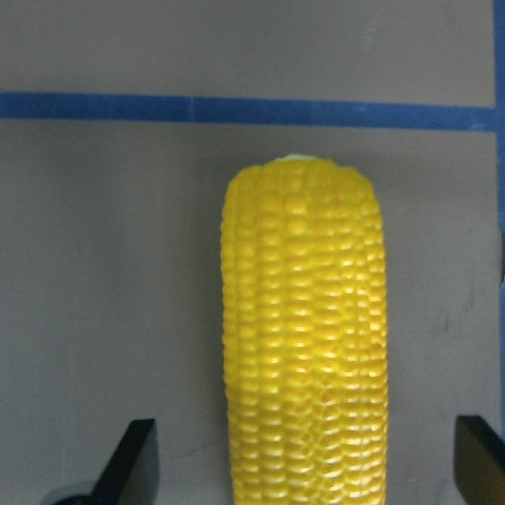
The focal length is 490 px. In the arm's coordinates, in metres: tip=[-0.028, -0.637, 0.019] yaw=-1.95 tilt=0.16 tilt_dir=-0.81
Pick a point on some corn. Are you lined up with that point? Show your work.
Corn: at (304, 249)
Spot straight below the gripper: (301, 428)
Error right in the picture ≈ -0.002 m
Error up in the picture ≈ 0.057 m
Picture right, in the arm's axes = (cos(yaw), sin(yaw)) = (cos(-1.95), sin(-1.95)) = (-0.370, -0.929)
Picture up, in the arm's axes = (-sin(yaw), cos(yaw)) = (0.929, -0.370)
Move = error right * picture right + error up * picture up = -0.002 * (-0.370, -0.929) + 0.057 * (0.929, -0.370) = (0.054, -0.019) m
Target = tip + move = (-0.028, -0.637) + (0.054, -0.019) = (0.026, -0.656) m
Length of the move = sqrt(0.054^2 + (-0.019)^2) = 0.057 m
Lined up (within 0.02 m)? 0.057 >= 0.02, so no
